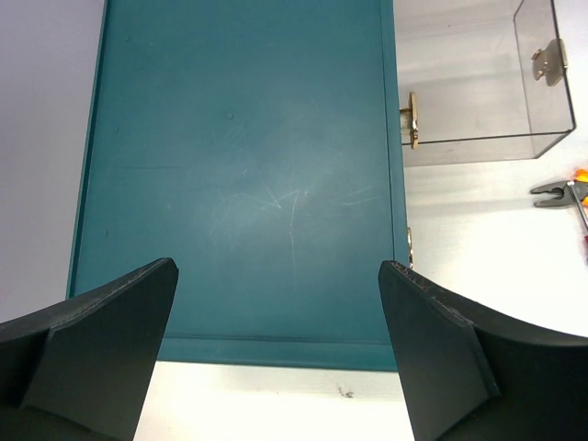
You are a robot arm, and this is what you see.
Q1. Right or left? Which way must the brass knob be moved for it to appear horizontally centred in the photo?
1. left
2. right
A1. 1.

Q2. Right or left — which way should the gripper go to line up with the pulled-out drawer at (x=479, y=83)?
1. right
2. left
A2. 1.

